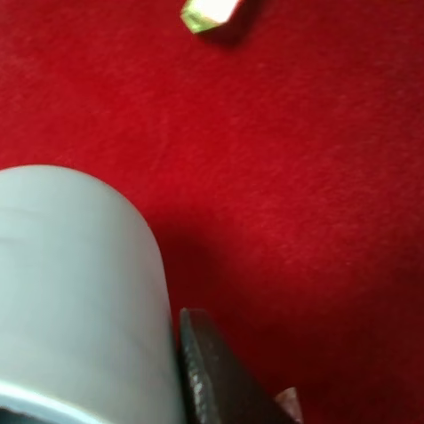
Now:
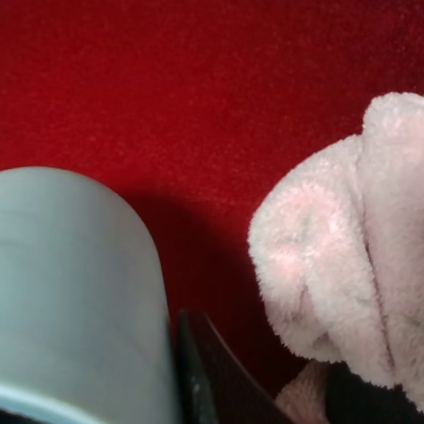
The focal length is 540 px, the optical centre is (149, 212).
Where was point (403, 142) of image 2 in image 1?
out of view
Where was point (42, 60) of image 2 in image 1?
out of view
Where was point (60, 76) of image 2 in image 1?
out of view
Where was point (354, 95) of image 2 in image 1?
out of view
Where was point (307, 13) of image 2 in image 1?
out of view
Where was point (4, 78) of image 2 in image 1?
out of view
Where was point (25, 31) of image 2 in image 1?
out of view
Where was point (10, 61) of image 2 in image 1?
out of view
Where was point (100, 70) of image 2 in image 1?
out of view
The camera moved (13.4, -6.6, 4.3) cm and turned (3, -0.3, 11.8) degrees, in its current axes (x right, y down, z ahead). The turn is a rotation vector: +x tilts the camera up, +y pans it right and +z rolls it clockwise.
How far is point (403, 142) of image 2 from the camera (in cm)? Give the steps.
Same point in image 1: out of view, so can't triangulate
Estimated depth ≈ 15.8 cm
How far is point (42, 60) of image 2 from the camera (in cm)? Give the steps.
Same point in image 1: out of view, so can't triangulate
Estimated depth ≈ 20.1 cm
